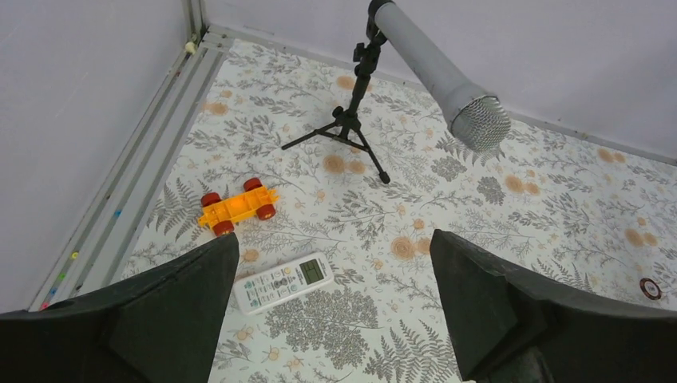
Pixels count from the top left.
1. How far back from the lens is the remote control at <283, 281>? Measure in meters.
That's 0.458 m.
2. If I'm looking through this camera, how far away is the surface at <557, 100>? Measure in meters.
The depth is 0.743 m.
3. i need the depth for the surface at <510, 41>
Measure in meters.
Its depth is about 0.642 m.
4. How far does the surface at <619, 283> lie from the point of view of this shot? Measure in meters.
Its depth is about 0.609 m.
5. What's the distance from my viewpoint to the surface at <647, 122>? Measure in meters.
Somewhere near 0.761 m.
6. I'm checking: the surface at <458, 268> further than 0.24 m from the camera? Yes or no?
no
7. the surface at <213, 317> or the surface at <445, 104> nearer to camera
Closer: the surface at <213, 317>
